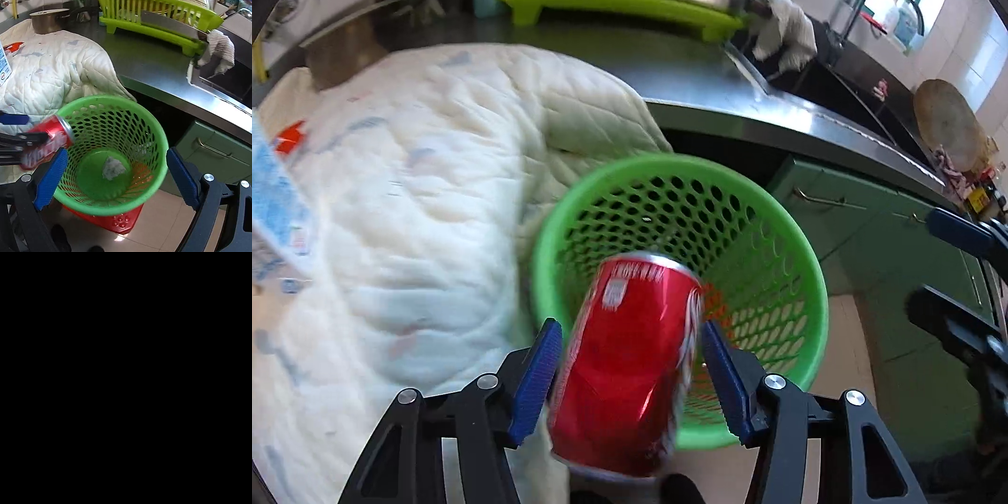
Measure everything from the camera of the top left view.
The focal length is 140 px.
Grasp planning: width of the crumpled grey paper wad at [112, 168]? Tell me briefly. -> 6.9 cm wide.
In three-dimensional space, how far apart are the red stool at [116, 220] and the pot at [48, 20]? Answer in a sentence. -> I get 77.8 cm.
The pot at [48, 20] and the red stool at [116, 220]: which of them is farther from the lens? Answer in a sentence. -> That's the pot.
